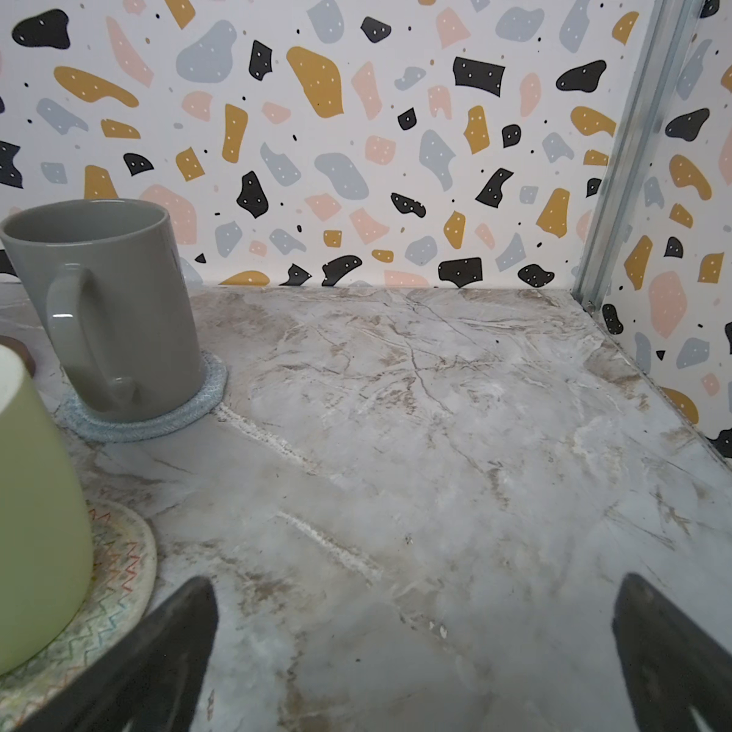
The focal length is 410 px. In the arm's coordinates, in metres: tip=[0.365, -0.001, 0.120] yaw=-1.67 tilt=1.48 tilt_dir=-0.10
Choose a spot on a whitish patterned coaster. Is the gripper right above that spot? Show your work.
Whitish patterned coaster: pixel (16, 695)
Going straight down, the gripper lands: below the image
Error right in the image ≈ -0.150 m
Error up in the image ≈ 0.016 m
Image right, in the arm's axes = (cos(yaw), sin(yaw)) = (cos(-1.67), sin(-1.67)) = (-0.099, -0.995)
Image up, in the arm's axes = (-sin(yaw), cos(yaw)) = (0.995, -0.099)
Move = error right * image right + error up * image up = -0.150 * (-0.099, -0.995) + 0.016 * (0.995, -0.099) = (0.031, 0.148) m
Target = tip + move = (0.365, -0.001) + (0.031, 0.148) = (0.396, 0.147) m
Length of the move = sqrt(0.031^2 + 0.148^2) = 0.151 m
Lined up (within 0.02 m)? 0.151 >= 0.02, so no
